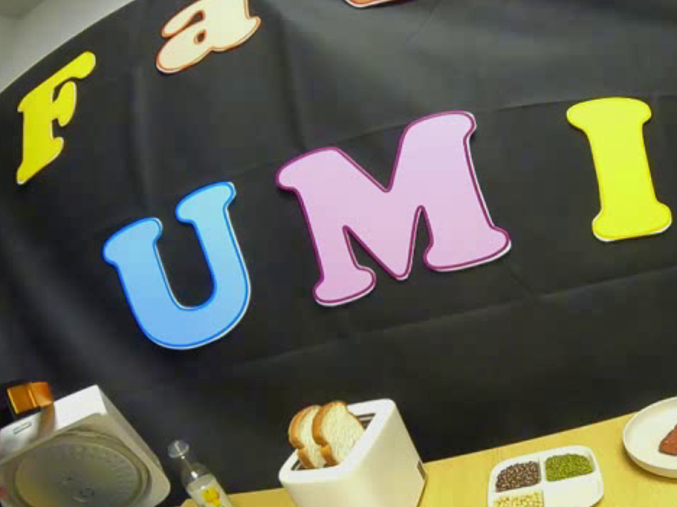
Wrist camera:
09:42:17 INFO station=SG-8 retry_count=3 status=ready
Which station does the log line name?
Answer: The log line names station SG-8.
What distance separates the white toaster at [362, 488] from the camera? Give it in inches. No need to be exact.
Answer: 19 in
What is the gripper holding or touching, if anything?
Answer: Nothing visible
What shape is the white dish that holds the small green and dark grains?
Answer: It is roughly square with rounded corners and is divided into sections.
Figure out whether pixel [543, 477] or the small bottle at [204, 491] is nearer the camera.
Answer: pixel [543, 477]
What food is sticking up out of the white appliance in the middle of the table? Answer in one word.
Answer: Bread
